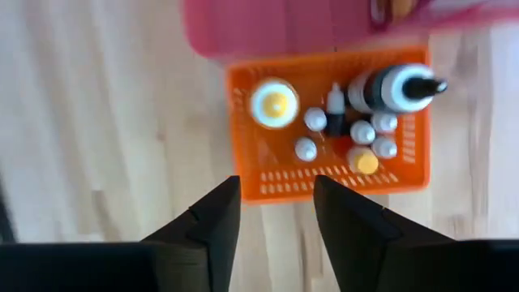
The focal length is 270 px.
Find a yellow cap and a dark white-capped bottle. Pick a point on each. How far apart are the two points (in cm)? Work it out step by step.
Yellow cap: at (366, 161), depth ≈ 20.7 cm
Dark white-capped bottle: at (397, 89), depth ≈ 16.2 cm
Offset across the image ≈ 4.7 cm
Depth offset = 20.7 - 16.2 = 4.5 cm
Distance = √(offset across the image² + depth offset²) = √(4.7² + 4.5²) = 6.5 cm
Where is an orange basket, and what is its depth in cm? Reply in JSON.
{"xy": [278, 177], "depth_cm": 25.2}
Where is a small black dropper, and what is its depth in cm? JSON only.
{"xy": [420, 88], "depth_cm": 15.3}
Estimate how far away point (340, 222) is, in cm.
8.0
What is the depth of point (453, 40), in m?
0.243
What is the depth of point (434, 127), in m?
0.257
